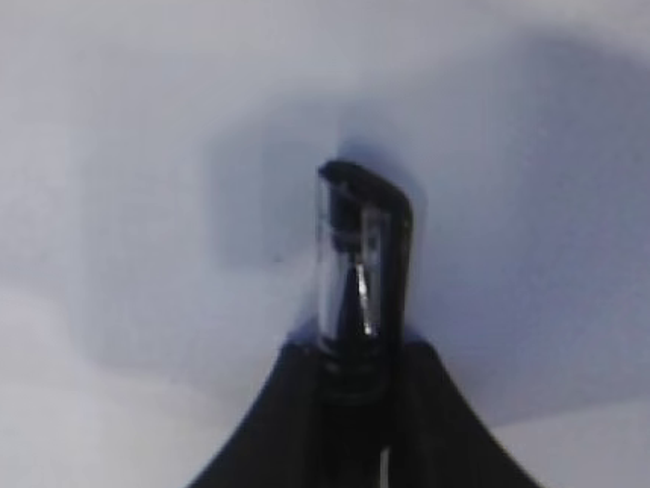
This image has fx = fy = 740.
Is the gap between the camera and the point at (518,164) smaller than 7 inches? yes
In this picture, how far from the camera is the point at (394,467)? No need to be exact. 10 centimetres
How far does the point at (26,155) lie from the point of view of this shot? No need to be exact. 11 centimetres
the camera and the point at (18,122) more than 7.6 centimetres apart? yes
